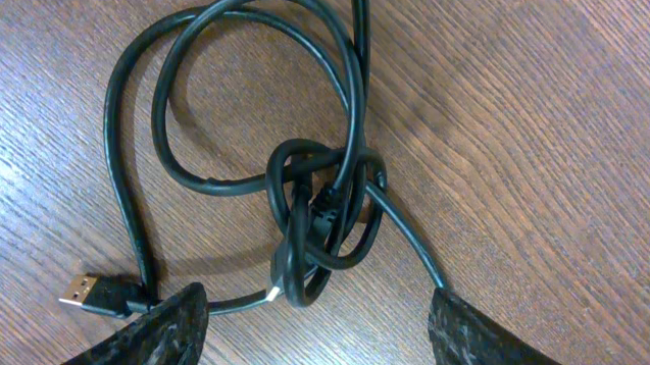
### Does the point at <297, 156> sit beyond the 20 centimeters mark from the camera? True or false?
False

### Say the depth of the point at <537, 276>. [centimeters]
I'd estimate 16.6 centimeters.

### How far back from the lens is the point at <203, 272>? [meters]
Close to 0.154 meters.

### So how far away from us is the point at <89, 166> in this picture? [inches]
I'd estimate 5.9 inches.

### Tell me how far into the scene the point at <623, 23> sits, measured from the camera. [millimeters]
About 166 millimeters.

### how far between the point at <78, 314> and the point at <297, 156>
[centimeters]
Just about 12.9 centimeters.

